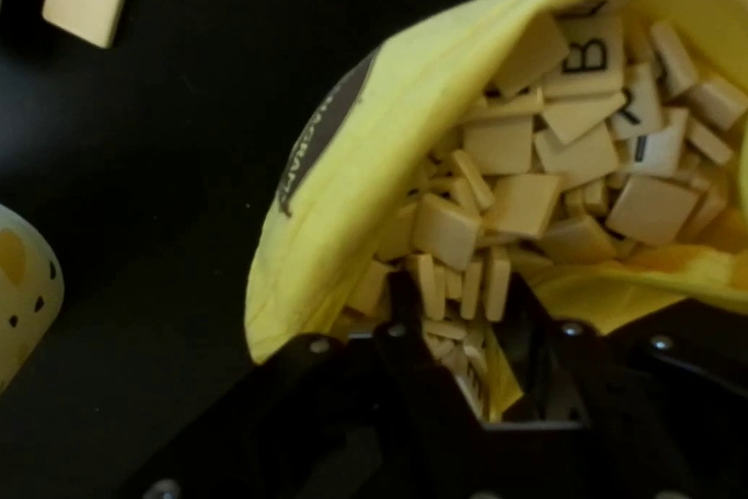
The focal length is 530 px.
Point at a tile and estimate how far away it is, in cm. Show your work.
Position in the image: (654, 205)
Edges: (619, 196), (682, 224)
Span in the image = √((682 - 619)² + (224 - 196)²) = 69 px
Actual span ≈ 2.0 cm
Depth = focal length × actual span / span in the image = 530 × 2.0 / 69 = 15.4 cm
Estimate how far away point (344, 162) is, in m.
0.118
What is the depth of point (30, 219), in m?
0.178
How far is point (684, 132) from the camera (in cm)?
13.5
